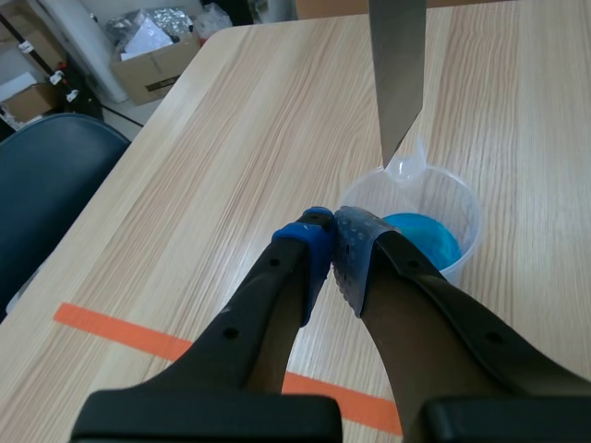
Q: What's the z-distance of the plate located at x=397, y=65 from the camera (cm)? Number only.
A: 18
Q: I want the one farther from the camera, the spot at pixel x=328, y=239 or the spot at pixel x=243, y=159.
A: spot at pixel x=243, y=159
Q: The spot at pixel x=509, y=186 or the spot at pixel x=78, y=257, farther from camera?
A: spot at pixel x=78, y=257
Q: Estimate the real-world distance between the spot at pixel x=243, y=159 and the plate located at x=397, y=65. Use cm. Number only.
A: 28
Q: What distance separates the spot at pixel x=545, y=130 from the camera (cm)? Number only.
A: 35
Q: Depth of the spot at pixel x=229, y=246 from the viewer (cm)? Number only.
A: 37
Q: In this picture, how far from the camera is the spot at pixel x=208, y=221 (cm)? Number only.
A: 39
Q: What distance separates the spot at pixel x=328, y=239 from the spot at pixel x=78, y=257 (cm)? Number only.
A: 39
